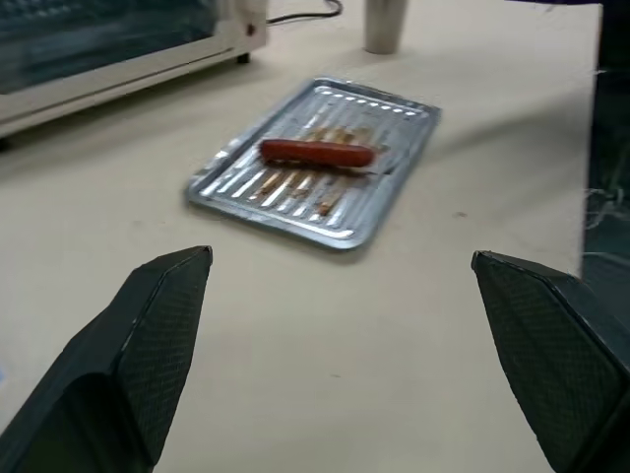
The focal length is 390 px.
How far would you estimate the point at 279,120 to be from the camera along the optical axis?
36.8 centimetres

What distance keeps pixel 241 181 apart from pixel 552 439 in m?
0.256

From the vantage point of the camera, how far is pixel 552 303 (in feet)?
0.231

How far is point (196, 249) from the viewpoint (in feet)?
0.311

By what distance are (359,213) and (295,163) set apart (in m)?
0.078

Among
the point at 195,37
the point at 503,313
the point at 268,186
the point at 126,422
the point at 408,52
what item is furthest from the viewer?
the point at 408,52

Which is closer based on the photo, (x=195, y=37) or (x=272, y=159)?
(x=272, y=159)

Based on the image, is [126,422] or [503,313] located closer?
[126,422]

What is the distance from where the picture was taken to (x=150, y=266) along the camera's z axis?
3.09 inches

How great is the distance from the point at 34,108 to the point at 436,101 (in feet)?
1.197

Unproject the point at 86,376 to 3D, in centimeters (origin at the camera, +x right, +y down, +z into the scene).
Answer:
(-3.3, 2.0, 5.5)

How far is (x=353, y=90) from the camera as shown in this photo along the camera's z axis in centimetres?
41.1

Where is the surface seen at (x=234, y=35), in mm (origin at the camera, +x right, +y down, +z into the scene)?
(-85, -219, 415)

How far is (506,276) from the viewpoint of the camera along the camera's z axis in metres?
0.085

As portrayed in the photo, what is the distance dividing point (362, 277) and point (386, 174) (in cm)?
10.9

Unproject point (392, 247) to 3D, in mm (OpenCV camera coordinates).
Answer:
(48, 5, 240)

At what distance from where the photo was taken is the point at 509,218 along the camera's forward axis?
26.3 cm

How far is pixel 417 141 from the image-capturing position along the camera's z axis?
1.107ft

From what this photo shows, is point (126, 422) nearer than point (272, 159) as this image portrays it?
Yes

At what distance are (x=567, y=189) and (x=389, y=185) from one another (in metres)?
0.136

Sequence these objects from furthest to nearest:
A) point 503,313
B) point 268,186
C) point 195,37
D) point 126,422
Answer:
point 195,37 → point 268,186 → point 503,313 → point 126,422

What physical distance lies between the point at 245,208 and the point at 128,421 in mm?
213

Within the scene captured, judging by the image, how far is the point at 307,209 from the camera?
268 mm
